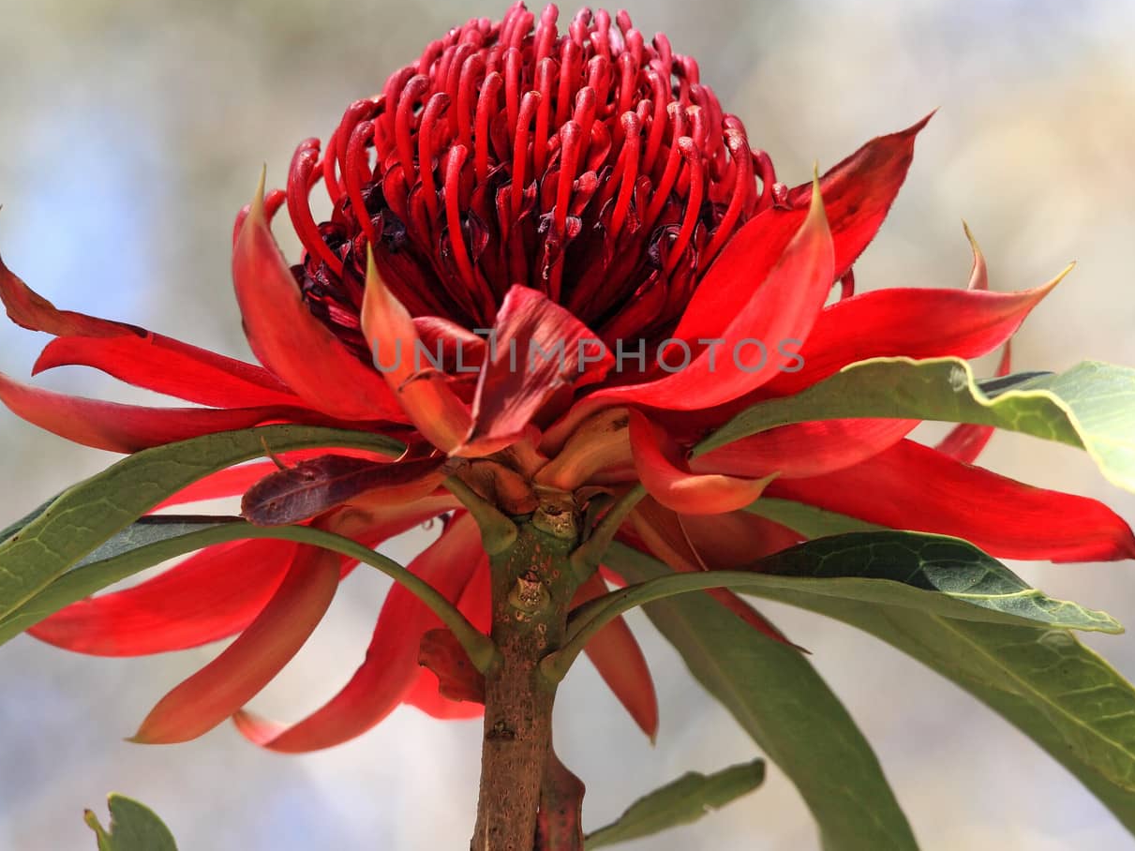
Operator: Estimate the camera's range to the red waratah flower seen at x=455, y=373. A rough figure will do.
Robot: approximately 295 mm
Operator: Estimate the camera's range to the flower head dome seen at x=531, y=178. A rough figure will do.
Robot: approximately 311 mm
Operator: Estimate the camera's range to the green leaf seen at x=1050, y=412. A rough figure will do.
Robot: approximately 264 mm
